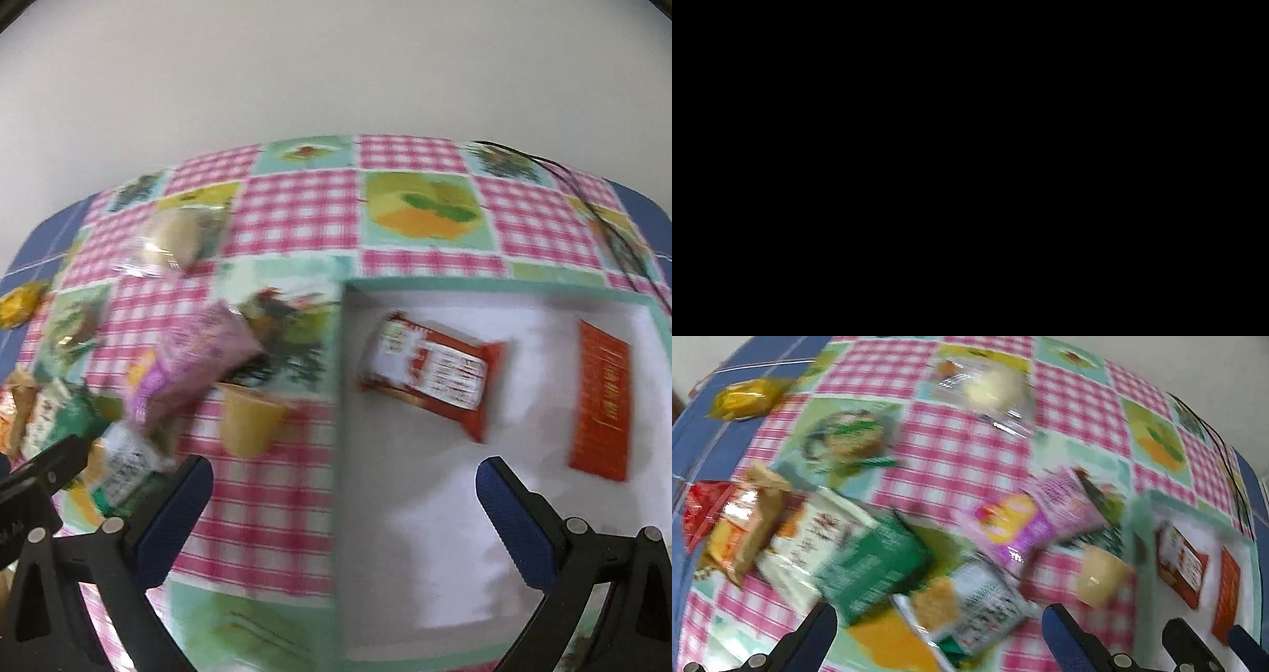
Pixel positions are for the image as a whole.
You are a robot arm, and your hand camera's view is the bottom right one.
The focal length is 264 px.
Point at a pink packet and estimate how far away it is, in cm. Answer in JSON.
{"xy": [1029, 516], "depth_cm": 16.2}
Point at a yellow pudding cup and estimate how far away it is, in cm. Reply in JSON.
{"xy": [1100, 576], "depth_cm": 15.7}
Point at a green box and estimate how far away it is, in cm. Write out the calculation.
Location: (870, 567)
Opposite edges: (846, 542), (895, 592)
Size in pixels = sqrt((895 - 846)^2 + (592 - 542)^2) = 70 px
Physical size: about 4.6 cm
Distance from the camera = focal length * physical size / size in pixels = 264 * 4.6 / 70 = 17.3 cm
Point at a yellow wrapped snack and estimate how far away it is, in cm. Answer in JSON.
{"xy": [744, 399], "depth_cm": 21.8}
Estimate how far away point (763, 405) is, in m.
0.231
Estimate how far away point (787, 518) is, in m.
0.201
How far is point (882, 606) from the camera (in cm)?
17.8
